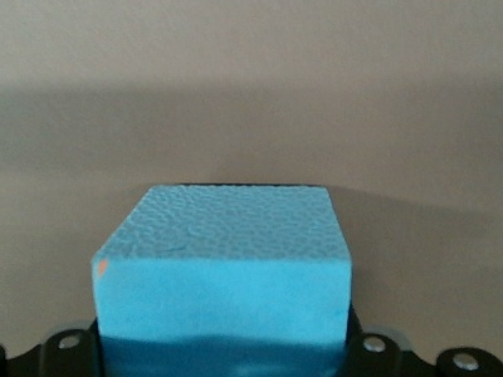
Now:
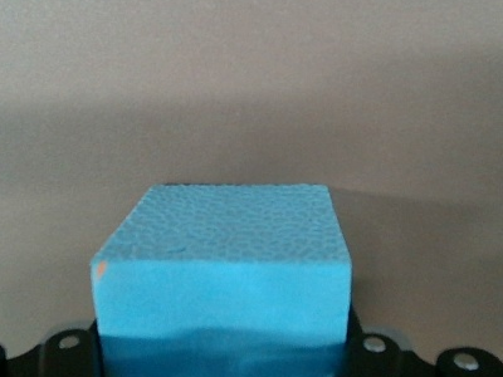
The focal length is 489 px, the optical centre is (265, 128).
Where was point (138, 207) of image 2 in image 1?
moved
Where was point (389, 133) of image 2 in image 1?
[399, 250]
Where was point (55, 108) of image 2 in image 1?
[99, 193]
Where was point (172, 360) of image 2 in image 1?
moved
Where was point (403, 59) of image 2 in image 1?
[419, 189]
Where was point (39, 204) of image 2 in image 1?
[74, 273]
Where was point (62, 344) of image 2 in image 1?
on the gripper
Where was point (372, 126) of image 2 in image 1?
[385, 242]
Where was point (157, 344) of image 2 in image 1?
moved
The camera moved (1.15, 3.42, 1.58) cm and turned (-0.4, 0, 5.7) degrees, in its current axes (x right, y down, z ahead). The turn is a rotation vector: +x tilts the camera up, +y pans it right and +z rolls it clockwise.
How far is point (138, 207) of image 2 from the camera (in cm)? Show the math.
Same point in image 1: it moved, so can't triangulate
Estimated depth ≈ 13.6 cm
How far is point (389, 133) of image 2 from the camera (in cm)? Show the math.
Same point in image 1: (399, 250)
Lens distortion: small
Without the rotation = (399, 250) rotated by (0.4, 0, -5.7) degrees = (410, 233)
Disparity in y = 233 - 133 = 100 px
Pixels from centre = 233 - 128 = 105 px
Depth = (focal length × move down - pixels from centre × move ahead) / disparity = (489 × 3.42 - 105 × 1.58) / 100 = (1672.38 - 165.9) / 100 = 1506.48 / 100 = 15.1 cm
